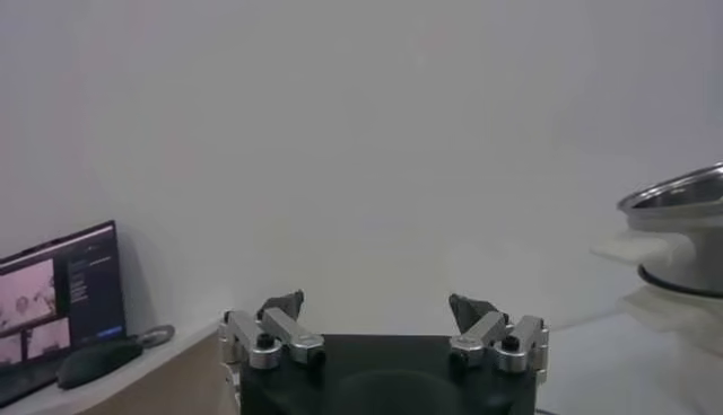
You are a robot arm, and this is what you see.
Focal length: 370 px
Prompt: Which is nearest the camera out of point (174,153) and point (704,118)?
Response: point (704,118)

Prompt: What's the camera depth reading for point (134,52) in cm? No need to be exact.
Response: around 80 cm

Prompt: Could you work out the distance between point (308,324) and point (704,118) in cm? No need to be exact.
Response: around 80 cm

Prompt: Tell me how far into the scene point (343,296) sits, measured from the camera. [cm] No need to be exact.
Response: around 74 cm

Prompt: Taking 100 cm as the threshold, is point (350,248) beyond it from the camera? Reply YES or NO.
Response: NO

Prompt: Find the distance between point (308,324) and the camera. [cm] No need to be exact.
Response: around 76 cm

